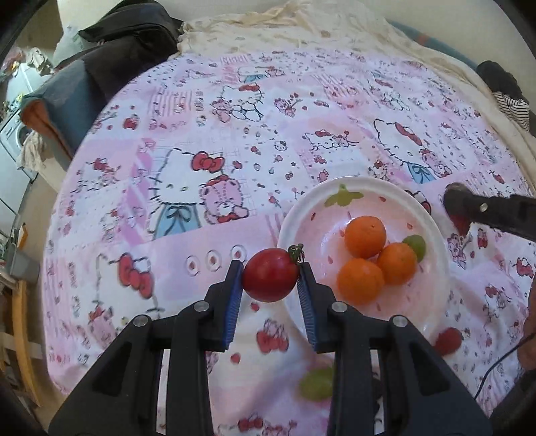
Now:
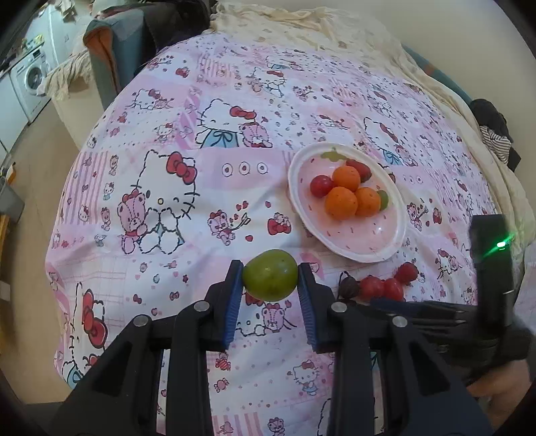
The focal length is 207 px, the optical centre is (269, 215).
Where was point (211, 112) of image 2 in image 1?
[168, 172]
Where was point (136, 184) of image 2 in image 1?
[97, 300]
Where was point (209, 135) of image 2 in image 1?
[162, 217]
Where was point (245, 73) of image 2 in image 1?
[211, 98]
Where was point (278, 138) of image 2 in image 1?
[258, 194]
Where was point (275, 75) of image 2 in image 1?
[249, 91]
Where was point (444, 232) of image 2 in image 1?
[490, 256]
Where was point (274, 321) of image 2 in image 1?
out of view
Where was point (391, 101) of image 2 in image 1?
[397, 87]
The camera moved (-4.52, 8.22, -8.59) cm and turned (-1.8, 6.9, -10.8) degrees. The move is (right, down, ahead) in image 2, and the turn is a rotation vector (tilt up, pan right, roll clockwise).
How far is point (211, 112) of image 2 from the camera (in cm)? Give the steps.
In image 1: (168, 172)
Lens distortion: too large to triangulate
Depth ≈ 29.6 cm
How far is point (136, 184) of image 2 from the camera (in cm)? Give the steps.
In image 1: (97, 300)
Lens distortion: too large to triangulate
Depth ≈ 20.7 cm
